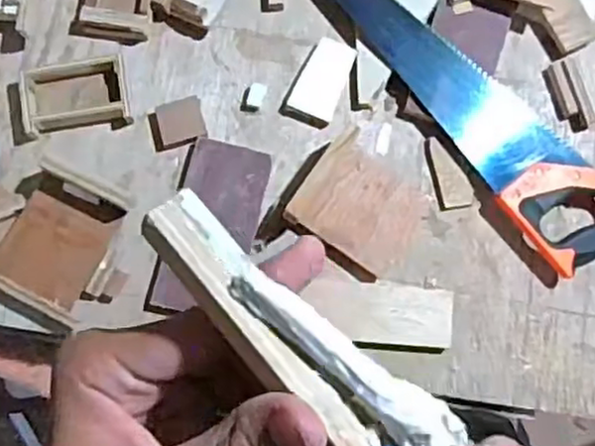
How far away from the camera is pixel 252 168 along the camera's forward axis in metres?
0.77

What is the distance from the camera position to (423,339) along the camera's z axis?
0.78m

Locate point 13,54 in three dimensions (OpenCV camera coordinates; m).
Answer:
(-0.330, -0.197, 0.790)

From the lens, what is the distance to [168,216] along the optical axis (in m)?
0.22

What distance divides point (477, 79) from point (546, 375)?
34.8cm

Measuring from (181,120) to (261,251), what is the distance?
6.96 inches

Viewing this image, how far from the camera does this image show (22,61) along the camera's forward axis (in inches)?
31.07

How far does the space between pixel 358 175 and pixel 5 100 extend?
1.365 feet

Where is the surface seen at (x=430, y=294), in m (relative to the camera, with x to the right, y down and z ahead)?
(0.149, 0.079, 0.781)

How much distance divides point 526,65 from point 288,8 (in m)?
0.30

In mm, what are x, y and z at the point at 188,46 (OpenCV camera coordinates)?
(-130, -213, 814)

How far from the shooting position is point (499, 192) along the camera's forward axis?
784 mm

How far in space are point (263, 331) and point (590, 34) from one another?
2.559 feet

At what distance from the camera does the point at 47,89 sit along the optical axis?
0.79 m

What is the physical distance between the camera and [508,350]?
0.79 meters

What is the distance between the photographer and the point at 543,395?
788 mm

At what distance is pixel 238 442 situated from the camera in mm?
207

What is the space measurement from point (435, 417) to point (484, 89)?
26.49 inches
